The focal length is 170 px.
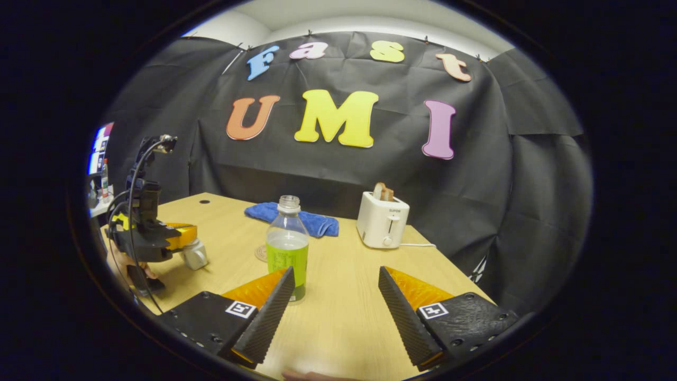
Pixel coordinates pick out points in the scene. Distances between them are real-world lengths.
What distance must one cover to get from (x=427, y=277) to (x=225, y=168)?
3.350ft

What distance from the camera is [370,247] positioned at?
49.6cm

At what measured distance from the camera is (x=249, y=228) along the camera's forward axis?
19.60 inches

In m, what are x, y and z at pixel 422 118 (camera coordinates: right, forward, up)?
(0.329, 0.559, 0.344)

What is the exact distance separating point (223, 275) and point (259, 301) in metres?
0.275

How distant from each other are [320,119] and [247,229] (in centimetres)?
56.6

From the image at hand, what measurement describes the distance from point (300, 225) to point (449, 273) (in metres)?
0.418

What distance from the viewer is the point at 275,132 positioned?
0.698m

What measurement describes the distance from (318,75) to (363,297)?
962 mm

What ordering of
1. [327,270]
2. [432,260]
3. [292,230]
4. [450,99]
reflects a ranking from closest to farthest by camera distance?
1. [292,230]
2. [327,270]
3. [432,260]
4. [450,99]

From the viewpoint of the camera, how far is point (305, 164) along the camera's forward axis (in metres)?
0.695

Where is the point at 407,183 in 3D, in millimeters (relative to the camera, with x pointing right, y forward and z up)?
(267, 637, 49)

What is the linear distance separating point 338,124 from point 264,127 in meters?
0.368

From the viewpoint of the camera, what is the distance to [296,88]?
2.162ft

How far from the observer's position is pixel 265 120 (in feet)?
2.305

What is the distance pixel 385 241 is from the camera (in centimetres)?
46.8

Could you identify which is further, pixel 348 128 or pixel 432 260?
pixel 348 128

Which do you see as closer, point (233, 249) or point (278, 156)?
point (233, 249)

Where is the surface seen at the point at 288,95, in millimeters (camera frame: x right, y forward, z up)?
(-251, 671, 549)

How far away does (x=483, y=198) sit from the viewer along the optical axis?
20.58 inches

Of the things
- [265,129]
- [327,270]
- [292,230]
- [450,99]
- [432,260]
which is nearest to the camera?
[292,230]

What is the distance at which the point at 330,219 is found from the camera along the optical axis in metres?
0.657

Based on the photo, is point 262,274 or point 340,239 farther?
point 340,239
